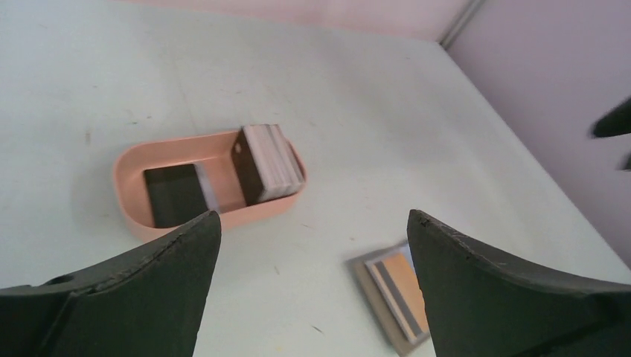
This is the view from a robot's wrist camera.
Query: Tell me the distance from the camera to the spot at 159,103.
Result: 40.0 centimeters.
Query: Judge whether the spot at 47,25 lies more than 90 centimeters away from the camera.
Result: No.
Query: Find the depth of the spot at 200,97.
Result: 43.0 centimeters.
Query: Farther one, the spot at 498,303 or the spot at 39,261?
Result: The spot at 39,261.
